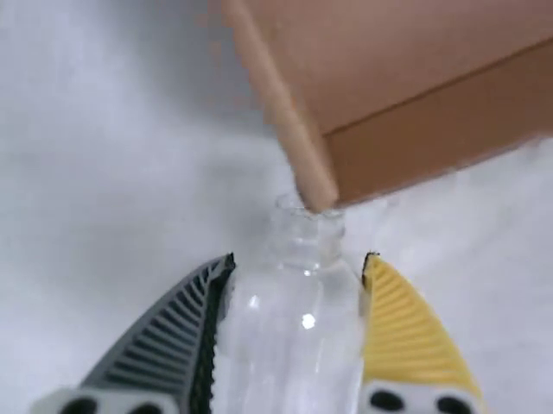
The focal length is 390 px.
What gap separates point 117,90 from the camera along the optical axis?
11.5cm

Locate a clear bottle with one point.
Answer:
[298, 328]

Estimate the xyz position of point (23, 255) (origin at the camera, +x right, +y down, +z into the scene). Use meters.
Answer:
(-0.089, 0.017, 0.137)

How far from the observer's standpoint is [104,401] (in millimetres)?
73

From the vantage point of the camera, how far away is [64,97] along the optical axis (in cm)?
11.6

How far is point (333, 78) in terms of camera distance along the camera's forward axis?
113 millimetres

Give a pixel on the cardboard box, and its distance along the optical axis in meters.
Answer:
(389, 103), 0.115 meters

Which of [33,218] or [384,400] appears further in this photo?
[33,218]

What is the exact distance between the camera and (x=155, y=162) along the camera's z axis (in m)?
0.123

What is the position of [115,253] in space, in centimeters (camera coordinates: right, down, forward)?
(-5.7, 1.6, 13.5)

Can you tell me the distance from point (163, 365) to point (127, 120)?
7.3 centimetres

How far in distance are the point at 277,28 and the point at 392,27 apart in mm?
32

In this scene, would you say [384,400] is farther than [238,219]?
No

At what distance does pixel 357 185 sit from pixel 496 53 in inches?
2.65

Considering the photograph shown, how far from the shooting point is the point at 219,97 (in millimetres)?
115

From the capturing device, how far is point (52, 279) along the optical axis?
14.0cm

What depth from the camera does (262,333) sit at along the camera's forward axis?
101 mm

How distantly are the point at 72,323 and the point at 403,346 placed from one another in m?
0.121
